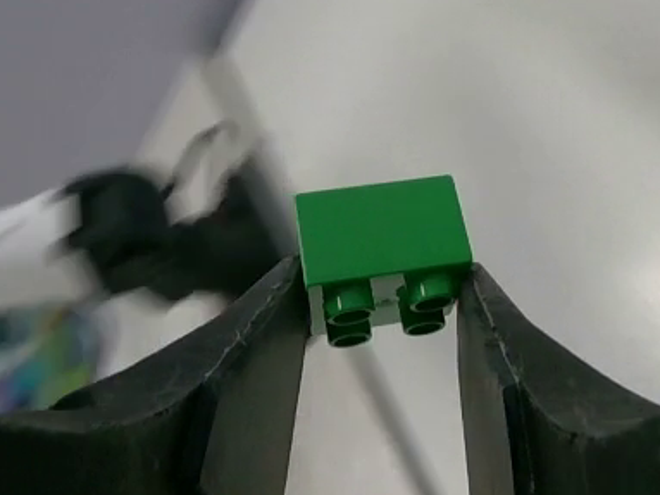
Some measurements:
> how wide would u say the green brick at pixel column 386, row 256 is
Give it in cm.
3.2 cm
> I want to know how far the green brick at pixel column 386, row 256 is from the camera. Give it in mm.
129 mm
